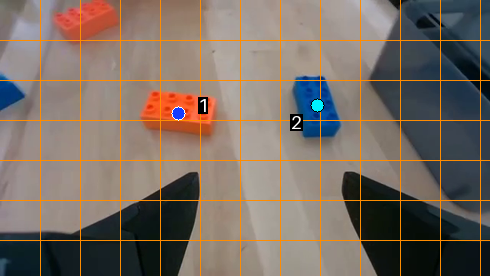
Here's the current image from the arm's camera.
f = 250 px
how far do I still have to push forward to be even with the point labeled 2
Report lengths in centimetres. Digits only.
14.0
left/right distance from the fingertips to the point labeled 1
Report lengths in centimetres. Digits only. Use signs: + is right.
-7.3
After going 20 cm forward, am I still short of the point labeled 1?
Nope.
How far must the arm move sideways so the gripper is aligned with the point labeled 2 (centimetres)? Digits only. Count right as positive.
+5.7
